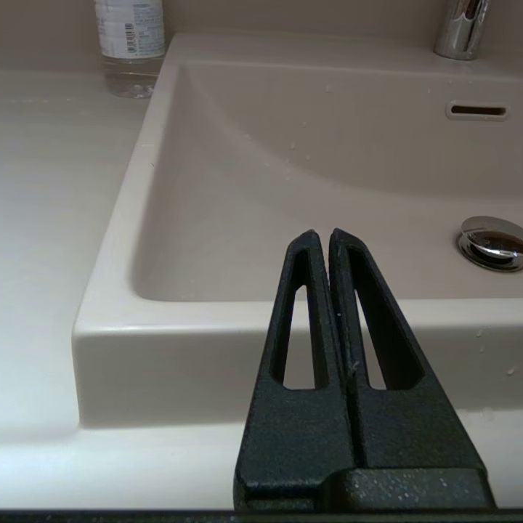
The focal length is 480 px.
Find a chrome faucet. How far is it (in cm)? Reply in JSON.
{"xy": [471, 30], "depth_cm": 50.3}
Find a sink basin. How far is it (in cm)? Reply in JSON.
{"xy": [380, 140], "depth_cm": 48.7}
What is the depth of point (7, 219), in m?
0.322
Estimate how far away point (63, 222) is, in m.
0.322
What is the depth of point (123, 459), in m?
0.191
